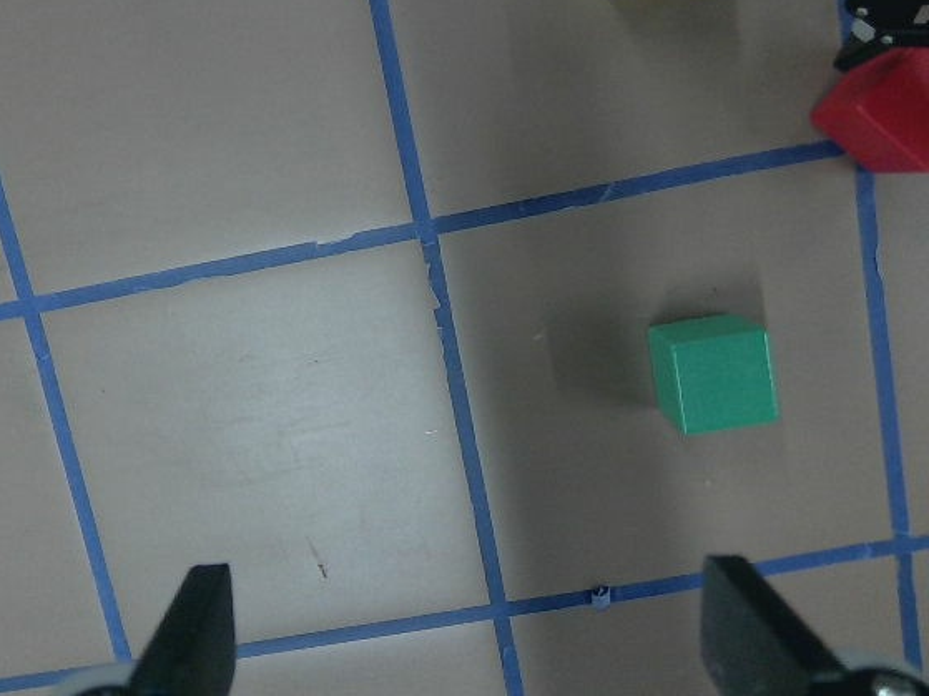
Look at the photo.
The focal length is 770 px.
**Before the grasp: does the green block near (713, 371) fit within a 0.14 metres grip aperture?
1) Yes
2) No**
1

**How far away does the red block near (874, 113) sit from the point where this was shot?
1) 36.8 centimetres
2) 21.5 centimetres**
1

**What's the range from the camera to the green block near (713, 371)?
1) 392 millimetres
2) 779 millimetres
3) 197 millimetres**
1

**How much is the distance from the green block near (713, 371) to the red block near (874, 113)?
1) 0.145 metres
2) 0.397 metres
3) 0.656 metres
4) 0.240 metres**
1

